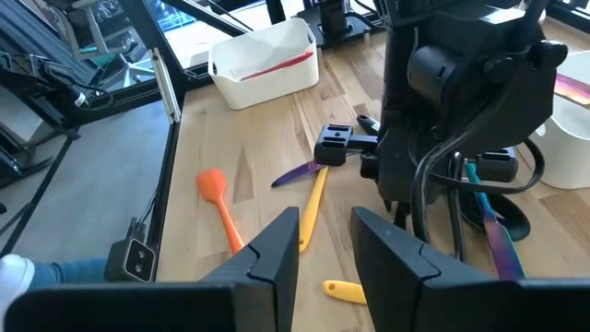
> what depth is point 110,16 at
around 215.6 centimeters
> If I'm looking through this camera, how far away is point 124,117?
around 235.3 centimeters
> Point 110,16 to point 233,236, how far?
around 251.6 centimeters
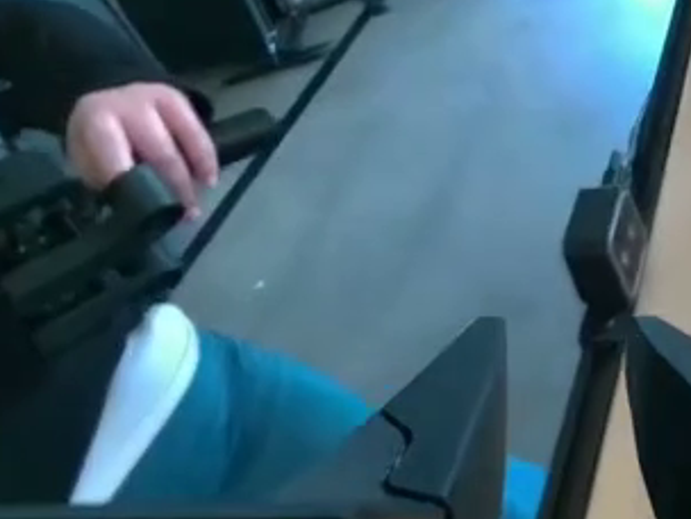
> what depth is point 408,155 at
around 198.2 centimeters
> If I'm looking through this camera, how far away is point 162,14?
around 287.2 centimeters
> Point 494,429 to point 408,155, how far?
around 193.0 centimeters
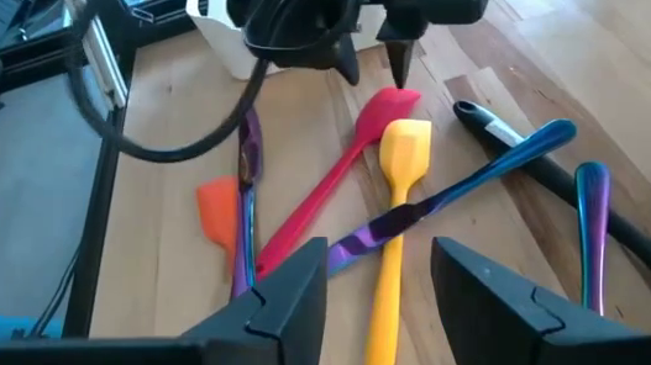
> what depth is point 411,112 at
around 34.0 centimeters
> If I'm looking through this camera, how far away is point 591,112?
around 29.5 centimeters
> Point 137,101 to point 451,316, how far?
around 44.4 centimeters
